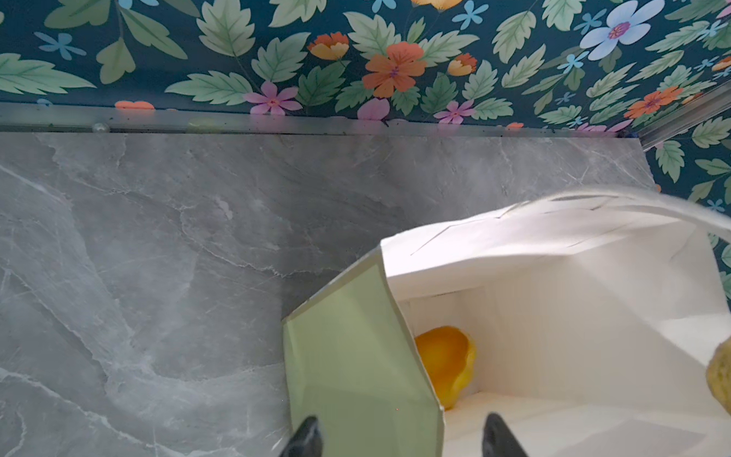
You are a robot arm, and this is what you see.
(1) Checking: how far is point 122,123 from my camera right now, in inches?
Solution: Roughly 15.3 in from the viewpoint.
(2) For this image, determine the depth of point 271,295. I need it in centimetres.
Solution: Point 271,295 sits about 37.4 cm away.
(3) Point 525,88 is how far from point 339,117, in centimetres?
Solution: Straight line: 25.7 cm.
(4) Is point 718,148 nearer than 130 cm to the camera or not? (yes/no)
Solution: Yes
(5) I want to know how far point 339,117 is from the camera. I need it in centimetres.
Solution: Depth: 47.1 cm.
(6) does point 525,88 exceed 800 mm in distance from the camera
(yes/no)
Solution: No
